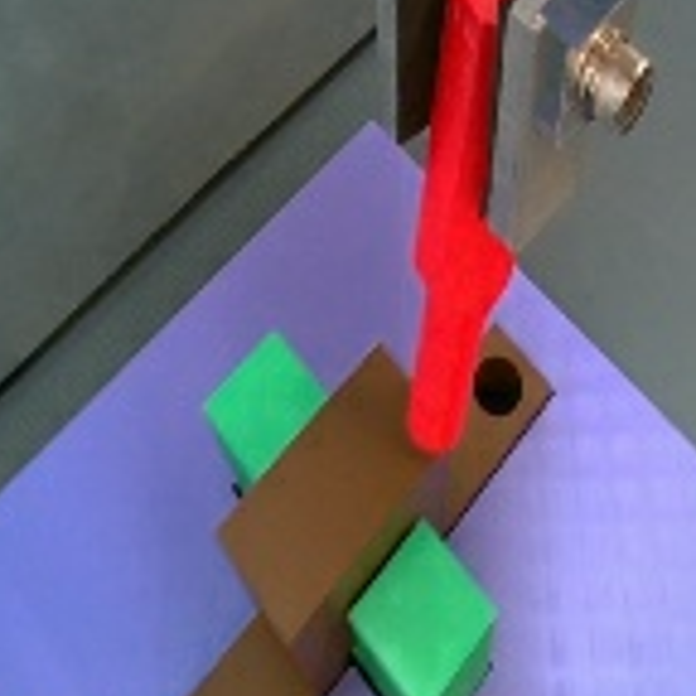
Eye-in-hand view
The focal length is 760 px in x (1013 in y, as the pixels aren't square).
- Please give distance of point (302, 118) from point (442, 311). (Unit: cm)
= 27.9
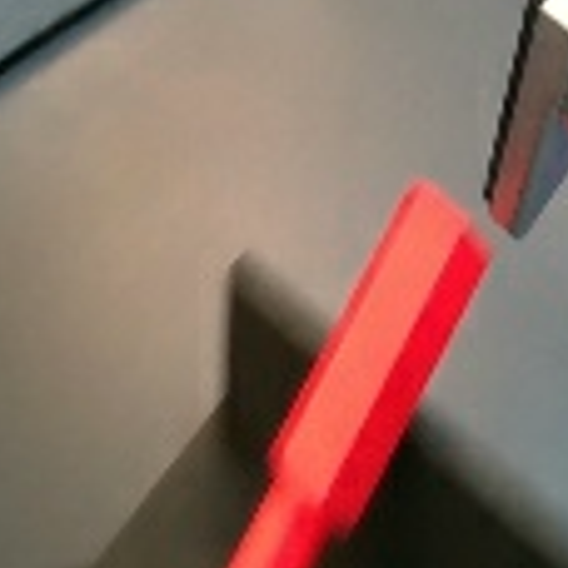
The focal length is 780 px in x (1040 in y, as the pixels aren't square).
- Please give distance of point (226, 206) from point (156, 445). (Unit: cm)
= 7.8
